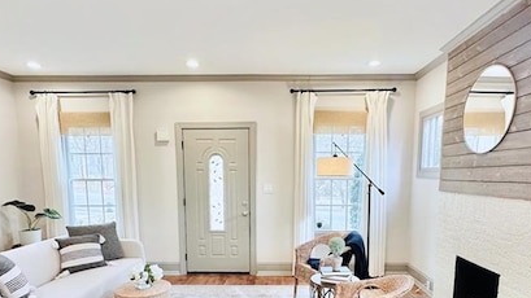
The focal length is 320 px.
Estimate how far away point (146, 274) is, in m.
2.795
